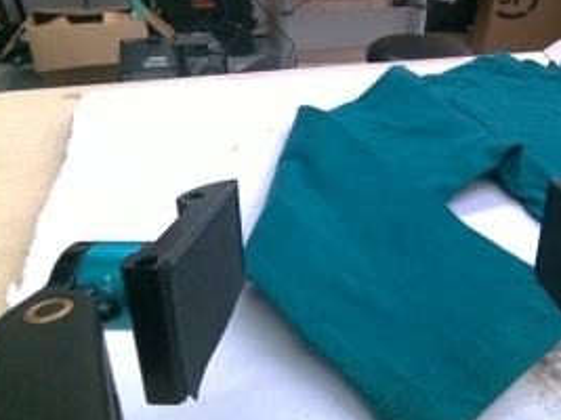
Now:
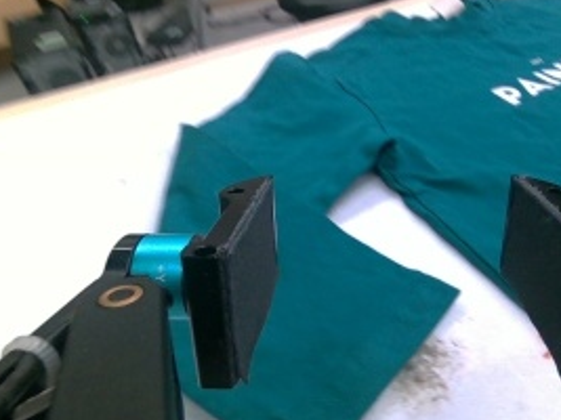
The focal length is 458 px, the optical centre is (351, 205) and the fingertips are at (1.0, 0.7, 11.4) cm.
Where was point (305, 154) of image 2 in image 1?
[420, 152]
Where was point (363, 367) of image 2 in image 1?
[493, 349]
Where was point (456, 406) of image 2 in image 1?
out of view
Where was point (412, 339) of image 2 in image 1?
[548, 331]
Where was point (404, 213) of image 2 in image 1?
[524, 217]
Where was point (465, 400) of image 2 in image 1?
out of view
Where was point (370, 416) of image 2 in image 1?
[503, 402]
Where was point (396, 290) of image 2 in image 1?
[523, 284]
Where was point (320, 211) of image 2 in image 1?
[440, 200]
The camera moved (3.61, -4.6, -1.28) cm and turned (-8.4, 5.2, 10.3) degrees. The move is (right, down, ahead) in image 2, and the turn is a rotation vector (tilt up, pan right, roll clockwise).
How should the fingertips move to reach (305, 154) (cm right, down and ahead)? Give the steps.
In image 1: (420, 152)
Lens distortion: small
Without the rotation = (420, 152) rotated by (8.4, -5.2, -10.3) degrees = (363, 75)
Shift in y = 75 − 154 = -79 px
Pixels from centre = 75 − 205 = -130 px
Depth = (focal length × move down − pixels from centre × move ahead) / shift = (458 × (-4.6) − (-130) × (-1.28)) / (-79) = (-2106.8 − 166.4) / (-79) = -2273.2 / (-79) = 28.8 cm
Right of the camera = (x − centre x) × depth / focal length = (305 − 351) × 28.8 / 458 = -2.9 cm
Down from the camera = (y − centre y) × depth / focal length = (154 − 205) × 28.8 / 458 = -3.2 cm
From the fingertips = (right, down, depth) − fingertips = (-2.9, -3.2, 28.8) − (1.0, 0.7, 11.4) = (-3.9, -3.9, 17.4) cm
Between the fingers? no
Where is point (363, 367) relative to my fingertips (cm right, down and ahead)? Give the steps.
In image 1: (493, 349)
Lens distortion: small
Without the rotation = (493, 349) rotated by (8.4, -5.2, -10.3) degrees = (461, 253)
Shift in y = 253 − 367 = -114 px
Pixels from centre = 253 − 205 = 48 px
Depth = (focal length × move down − pixels from centre × move ahead) / shift = (458 × (-4.6) − 48 × (-1.28)) / (-114) = (-2106.8 − (-61.44)) / (-114) = -2045.36 / (-114) = 17.9 cm
Right of the camera = (x − centre x) × depth / focal length = (363 − 351) × 17.9 / 458 = 0.5 cm
Down from the camera = (y − centre y) × depth / focal length = (367 − 205) × 17.9 / 458 = 6.3 cm
From the fingertips = (right, down, depth) − fingertips = (0.5, 6.3, 17.9) − (1.0, 0.7, 11.4) = (-0.5, 5.6, 6.5) cm
Between the fingers? no
